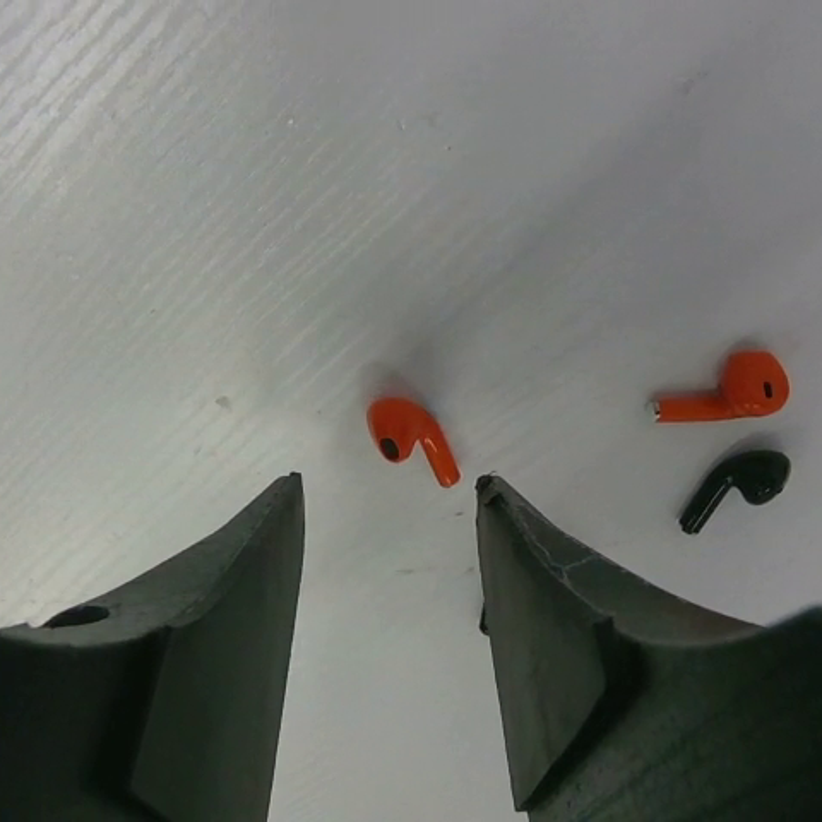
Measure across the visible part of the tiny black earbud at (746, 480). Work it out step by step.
Actual span: about 2.8 cm
Edge pixels: (686, 507), (788, 462)
Span in the image = sqrt((788 - 686)^2 + (507 - 462)^2) = 111 px
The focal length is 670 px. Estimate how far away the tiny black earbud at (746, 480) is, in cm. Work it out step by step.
Distance = focal length * actual span / span in the image = 670 * 2.8 / 111 = 16.9 cm
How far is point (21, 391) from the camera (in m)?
0.160
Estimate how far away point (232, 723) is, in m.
0.084
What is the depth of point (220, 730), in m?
0.079
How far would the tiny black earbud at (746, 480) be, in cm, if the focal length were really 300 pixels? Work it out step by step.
Distance = focal length * actual span / span in the image = 300 * 2.8 / 111 = 7.6 cm
